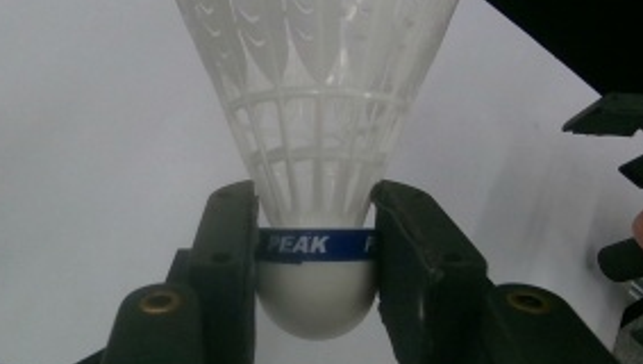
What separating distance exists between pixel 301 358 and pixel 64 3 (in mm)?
233

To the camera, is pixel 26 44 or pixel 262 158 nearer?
pixel 262 158

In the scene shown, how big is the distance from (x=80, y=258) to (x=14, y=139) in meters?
0.068

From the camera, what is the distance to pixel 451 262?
7.8 cm

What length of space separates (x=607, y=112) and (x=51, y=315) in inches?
10.52

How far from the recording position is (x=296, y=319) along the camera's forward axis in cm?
9.4

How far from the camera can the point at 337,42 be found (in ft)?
0.290

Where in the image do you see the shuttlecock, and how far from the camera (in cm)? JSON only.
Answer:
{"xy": [316, 149], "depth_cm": 9.2}

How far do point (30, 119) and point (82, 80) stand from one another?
0.035m

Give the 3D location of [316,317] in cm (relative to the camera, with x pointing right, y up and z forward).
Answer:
(-0.1, -2.6, 9.3)

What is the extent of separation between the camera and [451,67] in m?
0.375

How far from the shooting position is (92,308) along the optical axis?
20.8cm

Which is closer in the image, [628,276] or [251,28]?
[251,28]

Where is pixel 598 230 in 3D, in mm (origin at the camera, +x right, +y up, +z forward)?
(193, -35, 366)

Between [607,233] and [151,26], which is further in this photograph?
[607,233]

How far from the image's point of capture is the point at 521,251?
328 millimetres

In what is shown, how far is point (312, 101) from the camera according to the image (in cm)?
9.0

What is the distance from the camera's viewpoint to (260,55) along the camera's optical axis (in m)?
0.090
